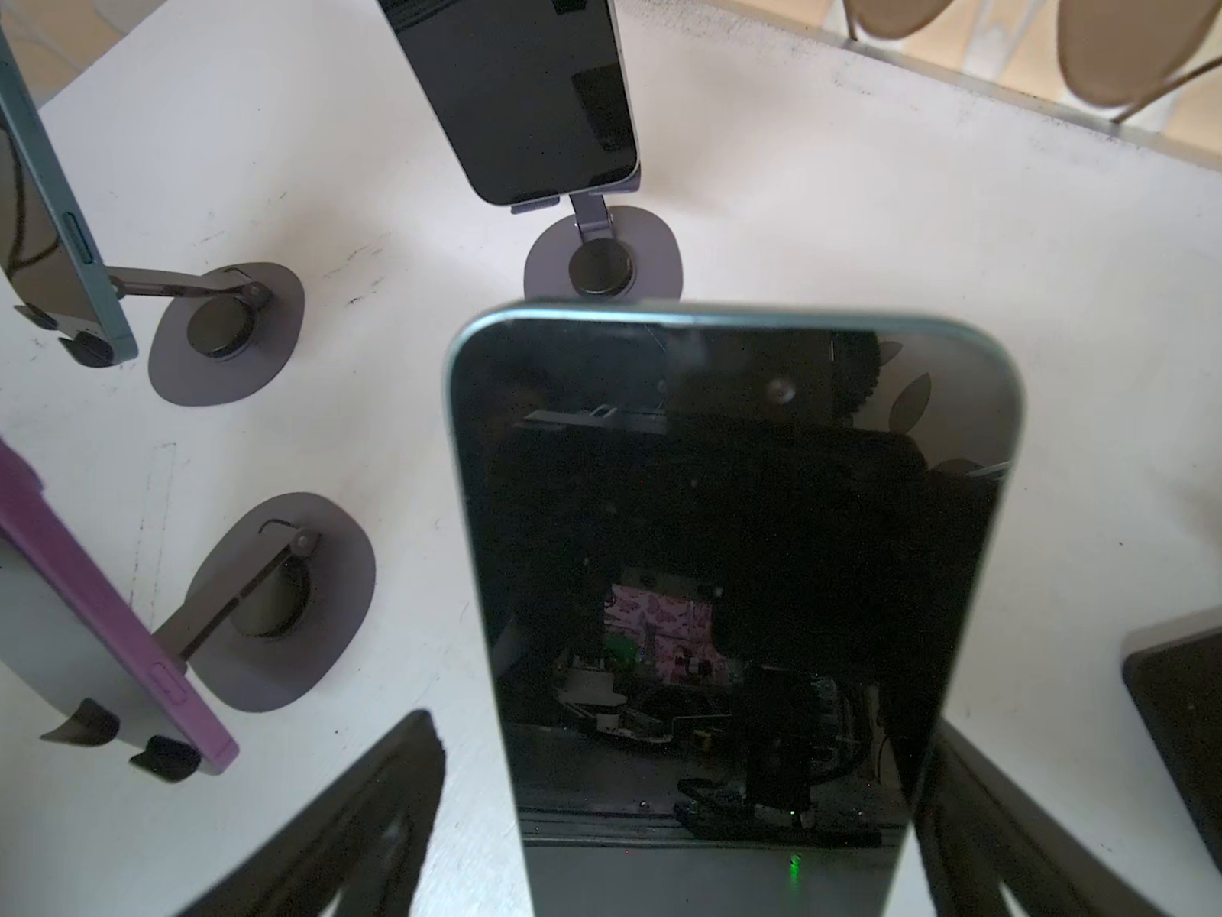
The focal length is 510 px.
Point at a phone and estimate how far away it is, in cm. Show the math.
Position in the image: (514, 65)
Endpoints: (431, 105), (622, 71)
Apparent span = √((622 − 431)² + (105 − 71)²) = 194 px
Actual span ≈ 7.0 cm
Distance = focal length × actual span ÷ apparent span = 510 × 7.0 ÷ 194 = 18.4 cm
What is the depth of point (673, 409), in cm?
6.4
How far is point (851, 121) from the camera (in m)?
0.29
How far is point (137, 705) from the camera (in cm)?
15.0
